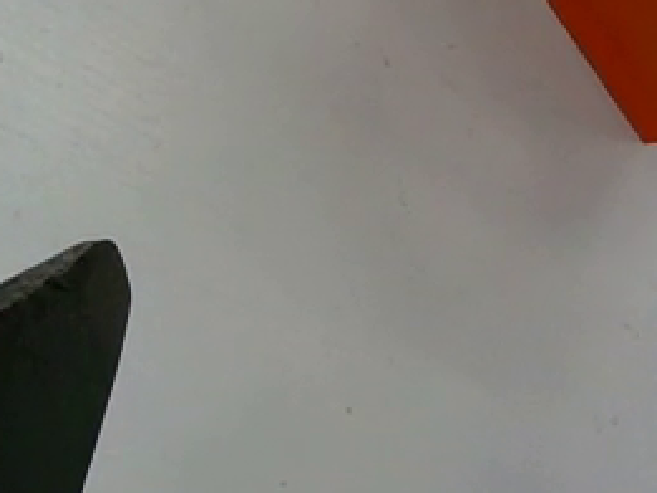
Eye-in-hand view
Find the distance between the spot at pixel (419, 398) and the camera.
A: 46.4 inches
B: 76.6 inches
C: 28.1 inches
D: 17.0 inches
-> D
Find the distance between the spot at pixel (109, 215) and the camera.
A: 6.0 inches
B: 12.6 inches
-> B
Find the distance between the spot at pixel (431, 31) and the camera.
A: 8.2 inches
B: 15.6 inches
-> B
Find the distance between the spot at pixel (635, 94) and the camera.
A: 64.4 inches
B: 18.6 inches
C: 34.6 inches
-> B
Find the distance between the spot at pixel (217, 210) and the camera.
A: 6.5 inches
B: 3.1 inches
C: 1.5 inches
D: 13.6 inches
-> D
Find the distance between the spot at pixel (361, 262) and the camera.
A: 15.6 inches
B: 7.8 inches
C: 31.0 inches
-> A
